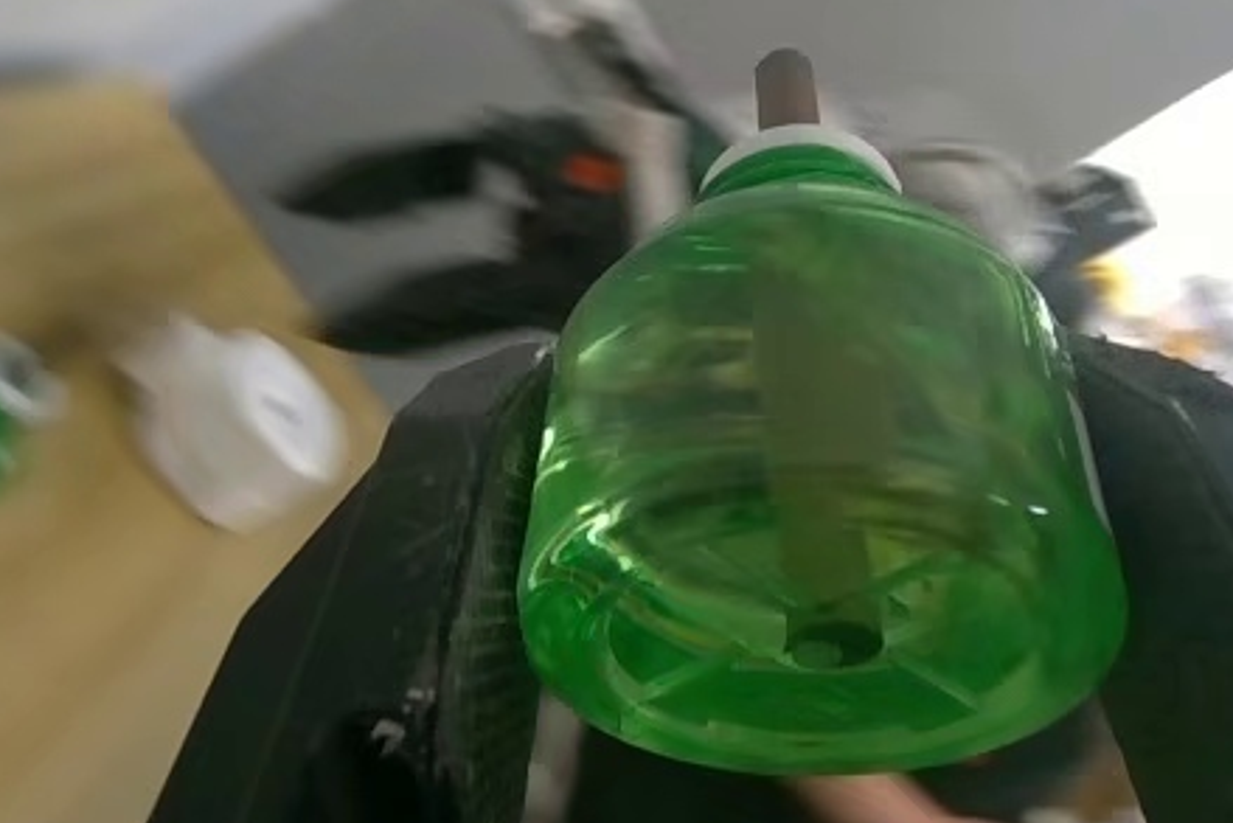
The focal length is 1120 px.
Input: Estimate depth: the bottle @ <824, 546>. I need it in cm. Number only.
Output: 7.3
Input: More than 9.3 cm wide: is that true of the bottle @ <824, 546>? Write 1 for yes and 0 for no.
Output: 0
